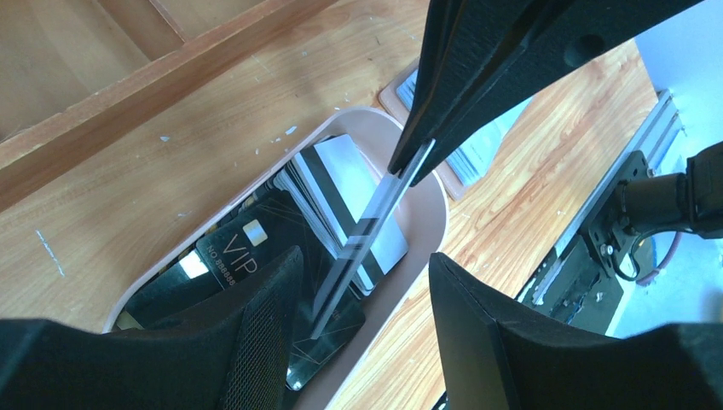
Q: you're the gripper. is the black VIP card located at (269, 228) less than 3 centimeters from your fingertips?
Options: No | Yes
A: No
